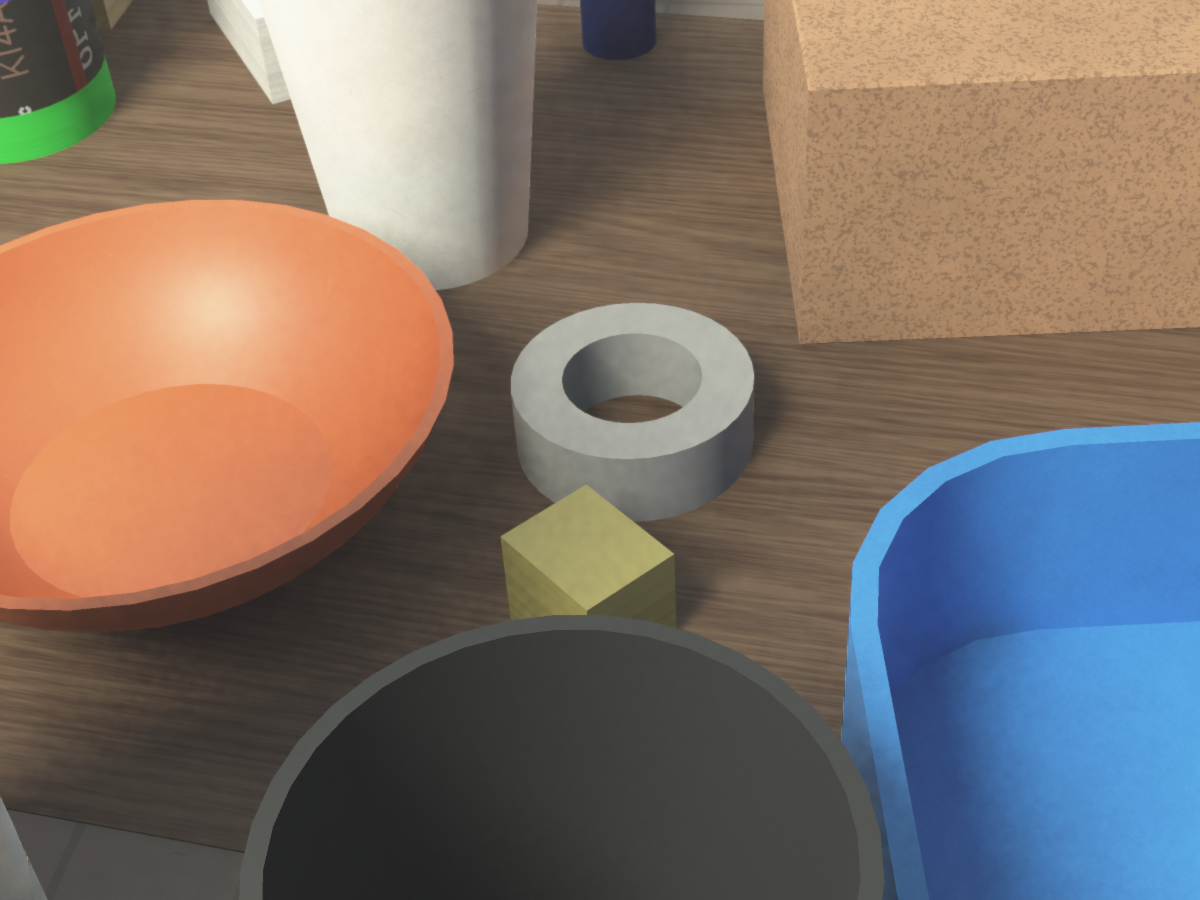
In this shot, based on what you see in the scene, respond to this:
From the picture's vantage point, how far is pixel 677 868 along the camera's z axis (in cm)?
27.6

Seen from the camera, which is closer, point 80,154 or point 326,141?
point 326,141

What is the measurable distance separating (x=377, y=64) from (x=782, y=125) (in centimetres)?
11.3

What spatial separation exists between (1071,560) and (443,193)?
18.2 cm

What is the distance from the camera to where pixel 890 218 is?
1.327 ft

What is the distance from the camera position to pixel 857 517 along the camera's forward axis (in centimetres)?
38.4

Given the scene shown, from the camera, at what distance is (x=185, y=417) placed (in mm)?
415

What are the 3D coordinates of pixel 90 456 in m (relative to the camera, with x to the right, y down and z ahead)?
(-0.120, 0.002, 0.407)

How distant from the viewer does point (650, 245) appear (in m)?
0.47

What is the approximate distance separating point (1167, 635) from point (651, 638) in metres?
0.15

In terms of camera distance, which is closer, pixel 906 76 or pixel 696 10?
pixel 906 76

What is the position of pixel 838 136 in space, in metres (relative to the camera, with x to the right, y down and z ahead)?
(0.054, -0.071, 0.390)

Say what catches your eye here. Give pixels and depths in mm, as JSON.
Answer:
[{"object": "block", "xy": [587, 564], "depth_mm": 344}]

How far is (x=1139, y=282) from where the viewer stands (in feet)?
1.37

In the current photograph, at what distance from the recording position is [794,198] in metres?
0.43

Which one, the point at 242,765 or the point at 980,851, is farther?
the point at 242,765

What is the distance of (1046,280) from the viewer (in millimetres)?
417

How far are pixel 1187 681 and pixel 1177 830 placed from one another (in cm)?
3.6
